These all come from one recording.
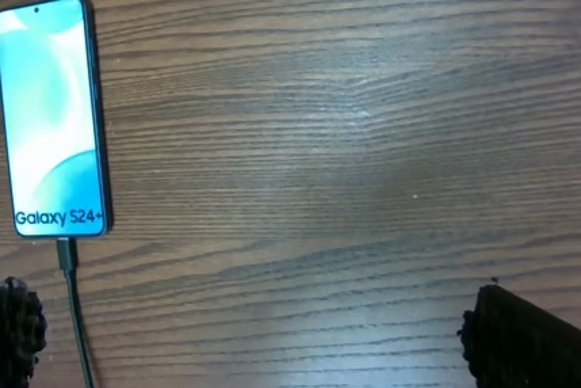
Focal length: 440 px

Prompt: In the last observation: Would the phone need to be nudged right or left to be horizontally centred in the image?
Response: right

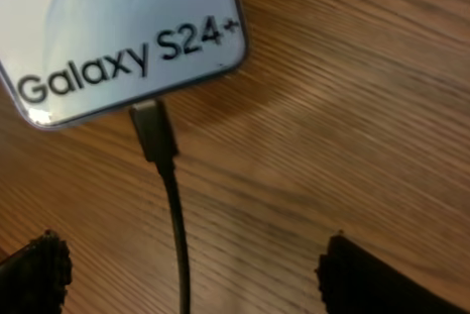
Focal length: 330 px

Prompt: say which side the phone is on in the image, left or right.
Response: left

